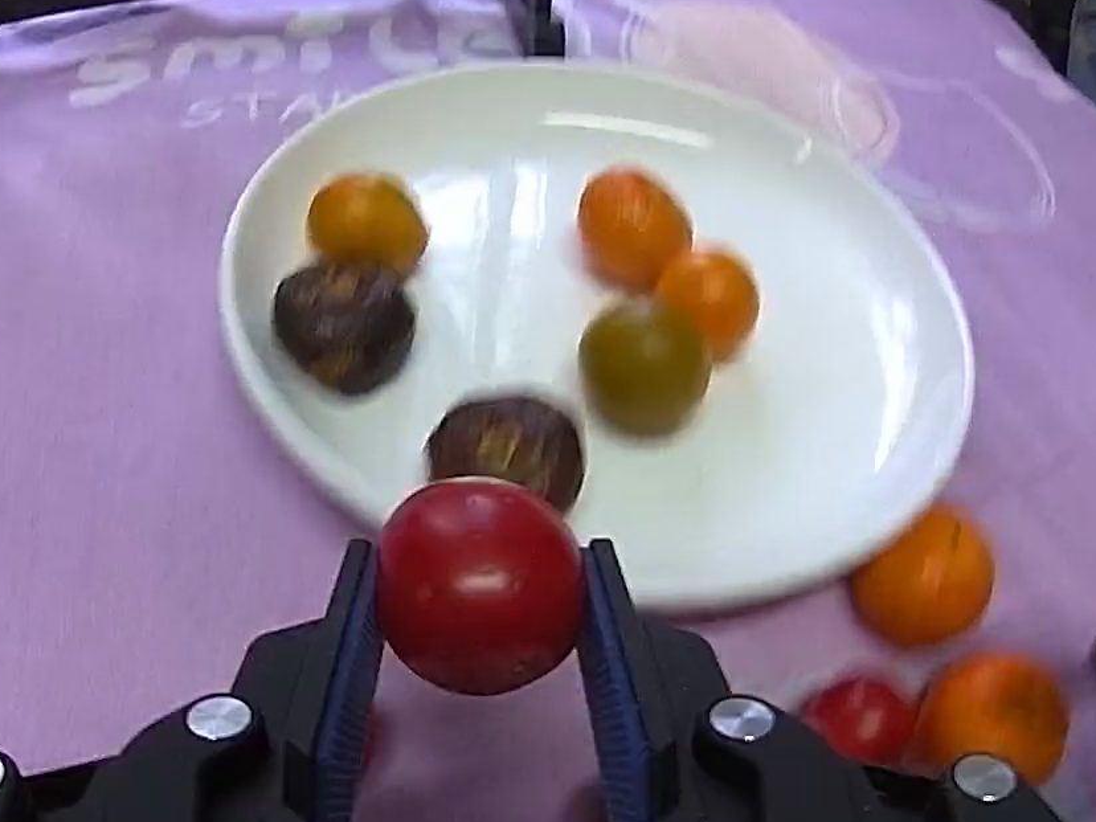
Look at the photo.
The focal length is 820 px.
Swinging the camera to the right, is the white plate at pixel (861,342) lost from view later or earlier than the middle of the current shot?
later
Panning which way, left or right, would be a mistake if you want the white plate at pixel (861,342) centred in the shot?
left
